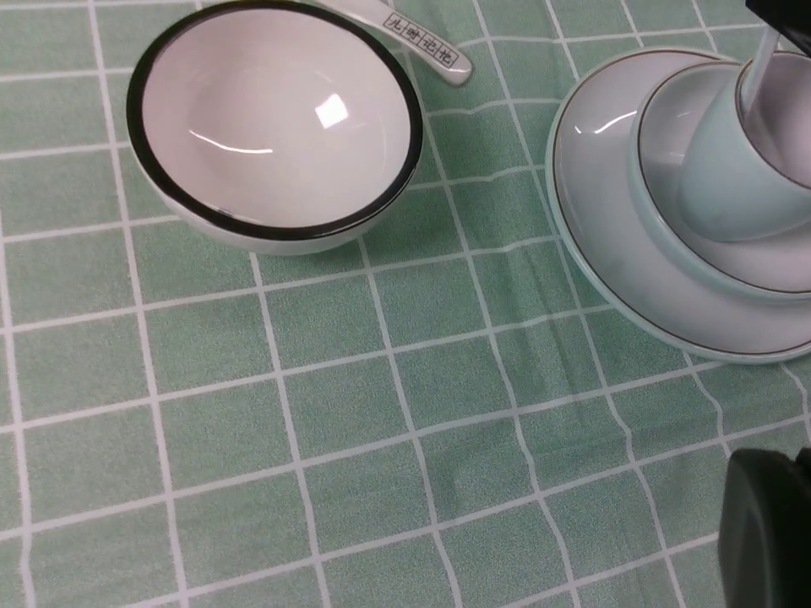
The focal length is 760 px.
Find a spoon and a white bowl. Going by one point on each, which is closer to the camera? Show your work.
Spoon: at (434, 57), depth ≈ 39.2 cm
White bowl: at (273, 111), depth ≈ 33.6 cm
Comparison: 33.6 < 39.2
Closer to the camera: white bowl
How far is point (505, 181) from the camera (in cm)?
38.3
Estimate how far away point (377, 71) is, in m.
0.329
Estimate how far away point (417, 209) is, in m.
0.365
